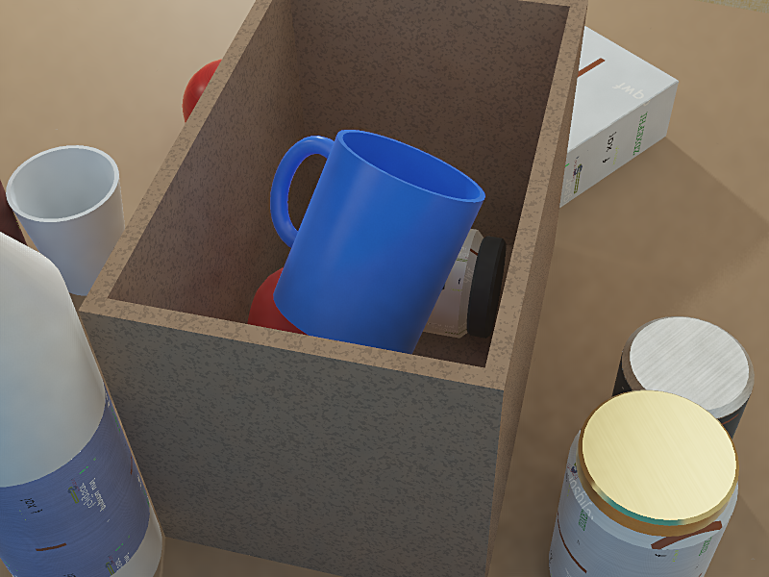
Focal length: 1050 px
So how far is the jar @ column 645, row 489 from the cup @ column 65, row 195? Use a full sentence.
Measured in 3D, the distance from the jar @ column 645, row 489 to the cup @ column 65, row 195 is 484 mm.
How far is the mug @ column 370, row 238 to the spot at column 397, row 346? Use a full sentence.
The estimated distance from the spot at column 397, row 346 to the mug @ column 370, row 238 is 65 mm.
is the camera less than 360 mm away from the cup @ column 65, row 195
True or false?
False
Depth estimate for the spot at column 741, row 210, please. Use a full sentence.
The camera sees the spot at column 741, row 210 at a depth of 827 mm.
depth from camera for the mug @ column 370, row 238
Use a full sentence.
From where the picture was taken, the mug @ column 370, row 238 is about 521 mm away.
